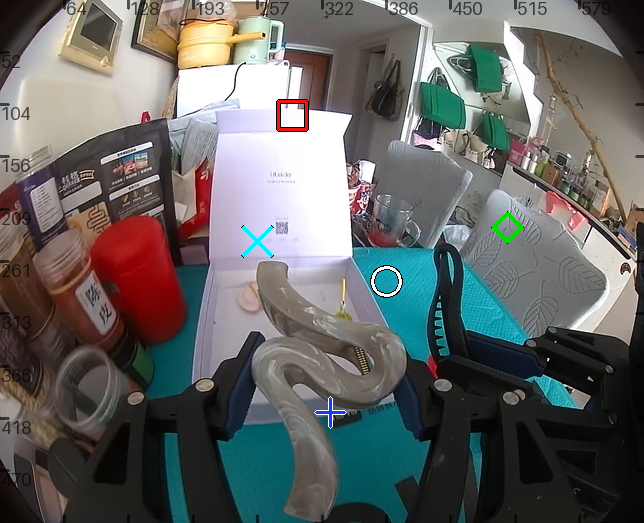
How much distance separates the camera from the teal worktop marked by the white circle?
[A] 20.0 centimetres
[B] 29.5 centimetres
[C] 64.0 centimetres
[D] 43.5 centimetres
[D] 43.5 centimetres
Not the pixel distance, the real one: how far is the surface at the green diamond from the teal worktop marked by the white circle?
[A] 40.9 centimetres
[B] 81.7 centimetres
[A] 40.9 centimetres
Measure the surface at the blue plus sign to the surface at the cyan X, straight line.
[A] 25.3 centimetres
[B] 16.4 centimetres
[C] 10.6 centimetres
[A] 25.3 centimetres
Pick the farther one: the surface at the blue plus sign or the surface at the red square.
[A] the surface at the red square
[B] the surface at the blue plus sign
[A] the surface at the red square
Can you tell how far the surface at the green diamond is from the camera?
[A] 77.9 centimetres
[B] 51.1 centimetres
[B] 51.1 centimetres
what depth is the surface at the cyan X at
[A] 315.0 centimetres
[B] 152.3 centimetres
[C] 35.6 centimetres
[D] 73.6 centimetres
[C] 35.6 centimetres
